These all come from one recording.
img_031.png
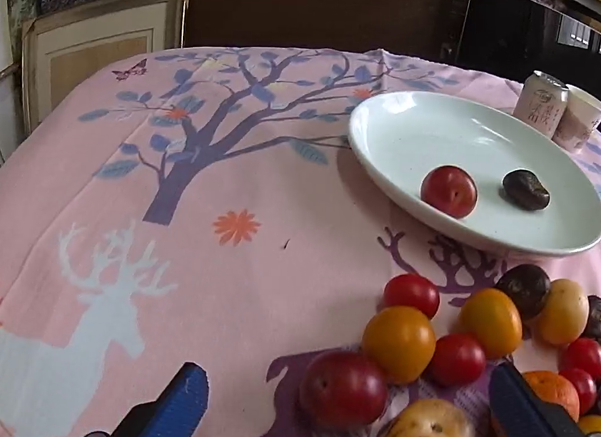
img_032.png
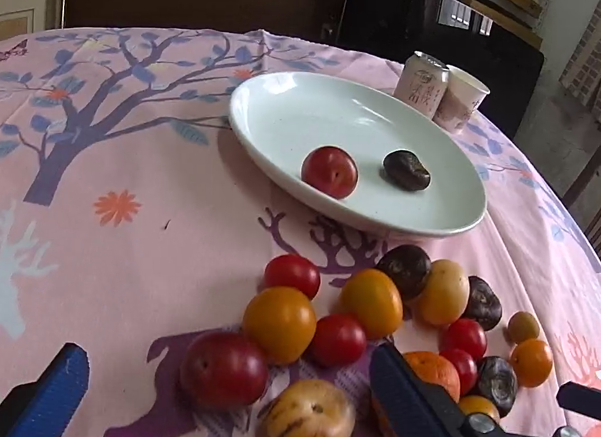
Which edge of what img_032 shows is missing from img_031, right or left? right
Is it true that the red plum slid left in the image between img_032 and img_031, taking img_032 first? no
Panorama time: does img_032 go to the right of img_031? yes
